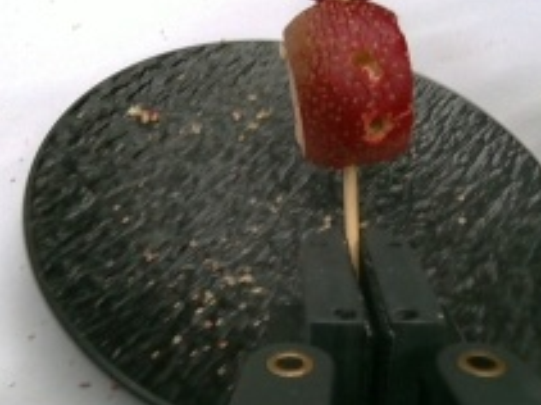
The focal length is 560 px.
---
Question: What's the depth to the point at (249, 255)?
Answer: The depth is 20.3 centimetres.

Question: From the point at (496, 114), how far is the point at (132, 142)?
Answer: Somewhere around 20.2 centimetres.

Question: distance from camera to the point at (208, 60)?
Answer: It's about 27.0 centimetres away.

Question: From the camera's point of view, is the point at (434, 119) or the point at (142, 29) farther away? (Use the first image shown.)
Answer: That would be the point at (142, 29).

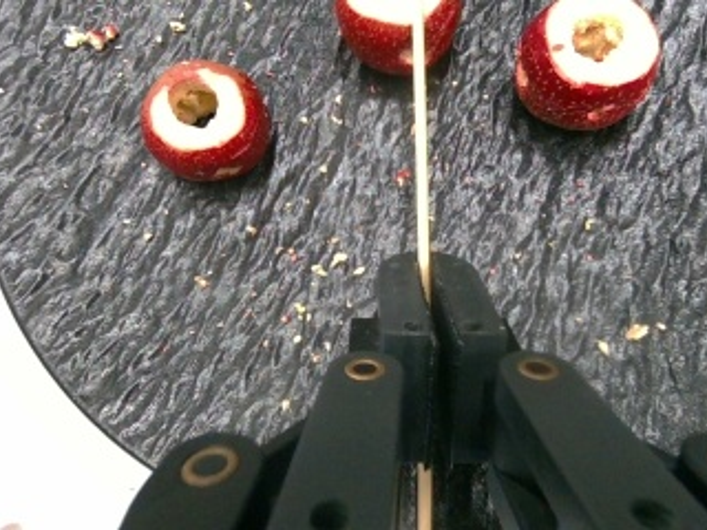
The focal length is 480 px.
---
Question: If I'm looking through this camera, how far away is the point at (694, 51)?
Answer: Somewhere near 11.6 centimetres.

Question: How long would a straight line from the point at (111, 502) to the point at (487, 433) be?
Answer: Roughly 10.2 centimetres in a straight line.

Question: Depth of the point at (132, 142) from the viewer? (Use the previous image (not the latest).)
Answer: Its depth is about 22.9 centimetres.

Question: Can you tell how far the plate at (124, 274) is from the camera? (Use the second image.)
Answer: It's about 11.8 centimetres away.

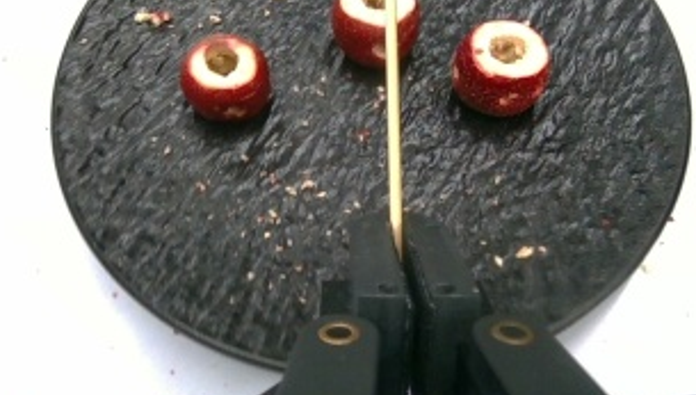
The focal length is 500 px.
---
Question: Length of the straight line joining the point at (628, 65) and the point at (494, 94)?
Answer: Close to 5.2 centimetres.

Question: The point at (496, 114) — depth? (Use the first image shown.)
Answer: The depth is 31.1 centimetres.

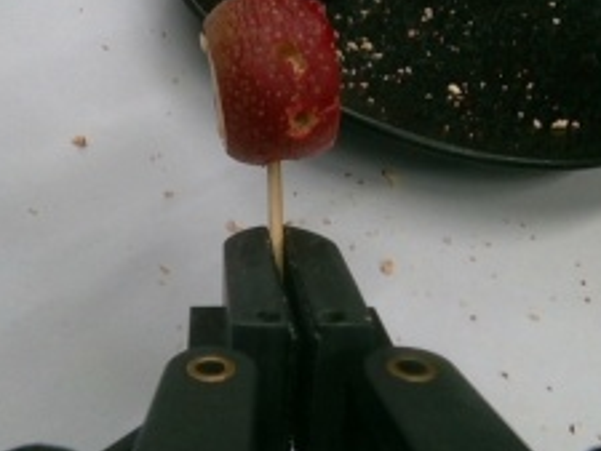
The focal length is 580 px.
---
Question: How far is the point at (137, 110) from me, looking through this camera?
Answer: It's 18.3 centimetres away.

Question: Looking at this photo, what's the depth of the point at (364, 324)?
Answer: About 7.7 centimetres.

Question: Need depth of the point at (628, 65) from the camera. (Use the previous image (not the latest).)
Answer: Looks like 17.2 centimetres.

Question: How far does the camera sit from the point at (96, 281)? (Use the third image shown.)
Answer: About 16.0 centimetres.

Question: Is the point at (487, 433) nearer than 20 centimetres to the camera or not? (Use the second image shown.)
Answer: Yes

